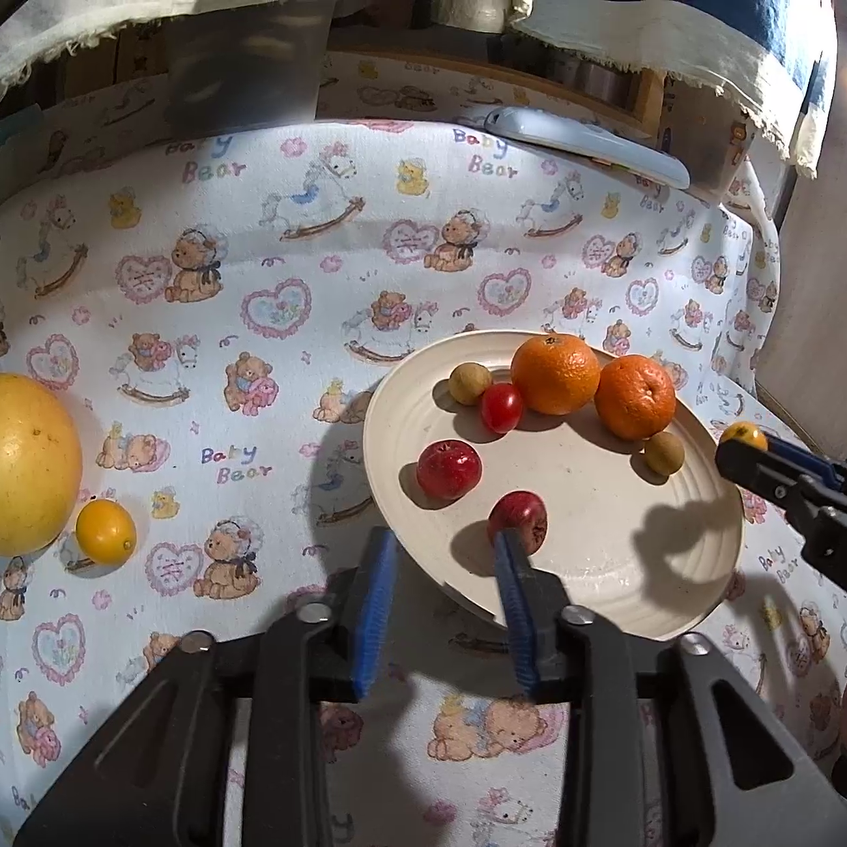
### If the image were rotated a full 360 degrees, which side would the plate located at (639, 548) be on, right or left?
Right

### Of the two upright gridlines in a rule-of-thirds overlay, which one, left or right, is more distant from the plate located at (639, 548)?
Left

